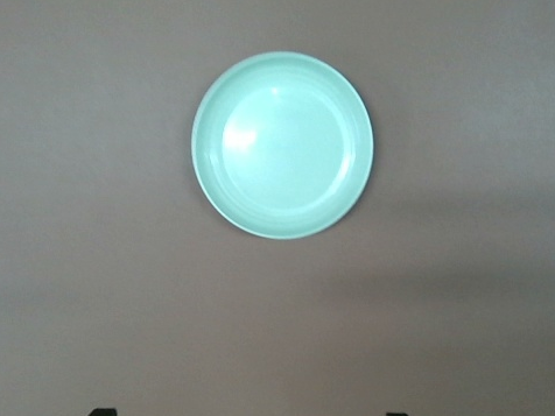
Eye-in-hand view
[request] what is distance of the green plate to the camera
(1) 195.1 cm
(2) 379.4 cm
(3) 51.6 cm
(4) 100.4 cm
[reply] 3
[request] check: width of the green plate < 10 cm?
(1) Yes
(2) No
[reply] 2
